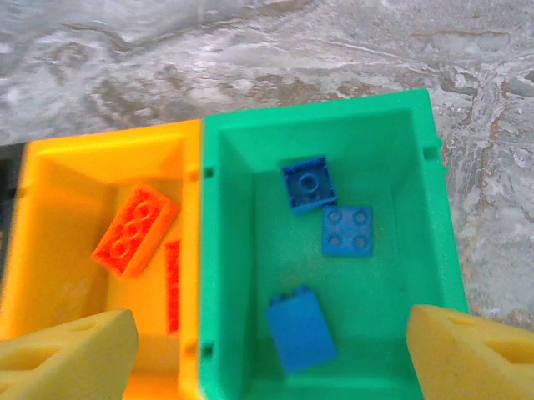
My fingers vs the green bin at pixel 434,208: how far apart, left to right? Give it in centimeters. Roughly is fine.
It comes to 7 centimeters right.
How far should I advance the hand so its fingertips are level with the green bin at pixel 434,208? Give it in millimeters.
About 62 millimeters, forward only.
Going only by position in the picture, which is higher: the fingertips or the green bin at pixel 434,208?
In the picture, the green bin at pixel 434,208 appears higher than the fingertips.
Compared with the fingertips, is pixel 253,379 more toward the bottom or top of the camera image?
Pixel 253,379 is closer to the bottom edge than the fingertips.
